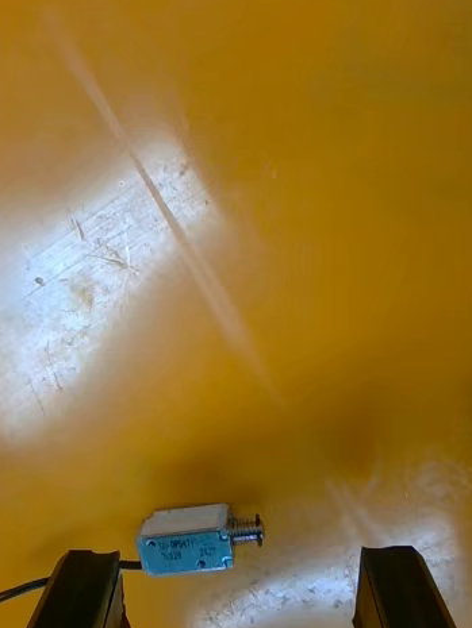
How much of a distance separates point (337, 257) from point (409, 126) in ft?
0.094

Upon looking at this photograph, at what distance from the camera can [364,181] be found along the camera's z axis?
0.347 ft

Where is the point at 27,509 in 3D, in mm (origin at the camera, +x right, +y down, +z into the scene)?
(-53, 50, 134)

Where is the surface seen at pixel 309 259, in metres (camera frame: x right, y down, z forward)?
(0.015, -0.011, 0.111)

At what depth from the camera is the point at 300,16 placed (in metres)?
0.100

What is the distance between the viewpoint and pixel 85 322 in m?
0.120

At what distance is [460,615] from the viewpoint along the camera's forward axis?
0.412ft

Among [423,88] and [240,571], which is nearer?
[423,88]

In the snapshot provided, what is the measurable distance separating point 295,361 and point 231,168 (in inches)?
1.70

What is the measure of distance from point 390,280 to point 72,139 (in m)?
0.072

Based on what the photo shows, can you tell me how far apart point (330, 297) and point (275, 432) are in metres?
0.034

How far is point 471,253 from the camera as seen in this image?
0.348 feet

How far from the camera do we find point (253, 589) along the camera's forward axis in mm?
131

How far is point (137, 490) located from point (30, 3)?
10.9cm

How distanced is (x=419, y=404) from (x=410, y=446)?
10 mm

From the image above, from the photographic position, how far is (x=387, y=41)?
0.326 feet

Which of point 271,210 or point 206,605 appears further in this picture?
point 206,605

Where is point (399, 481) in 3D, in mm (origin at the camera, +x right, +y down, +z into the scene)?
(37, 38, 120)

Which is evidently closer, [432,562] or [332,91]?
[332,91]

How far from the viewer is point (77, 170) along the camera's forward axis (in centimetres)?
11.3

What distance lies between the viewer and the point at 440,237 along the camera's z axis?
0.106 m
